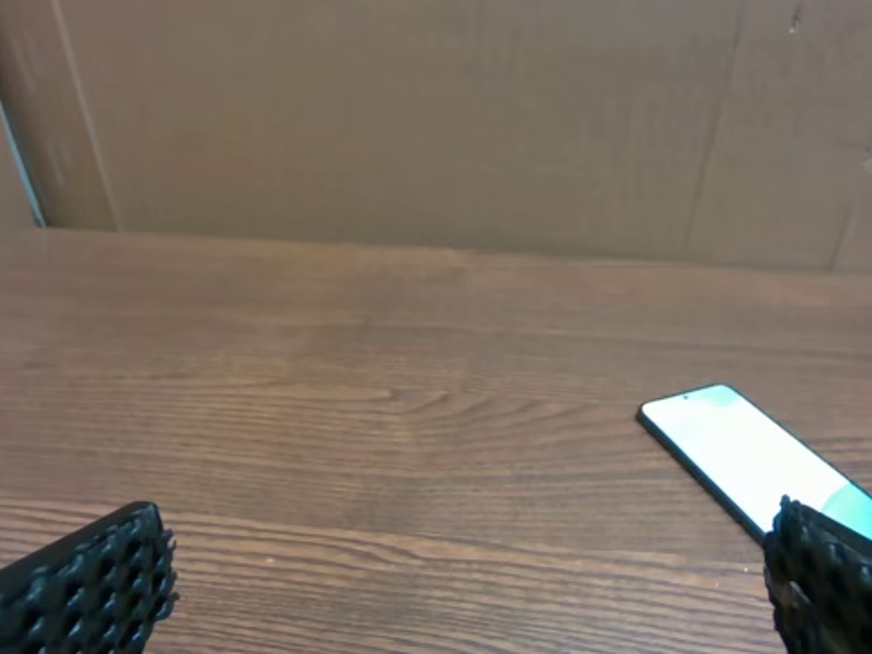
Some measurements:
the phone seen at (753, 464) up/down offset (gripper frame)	14.7 centimeters down
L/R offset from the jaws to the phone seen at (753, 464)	17.3 centimeters right
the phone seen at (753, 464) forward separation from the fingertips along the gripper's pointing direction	19.9 centimeters
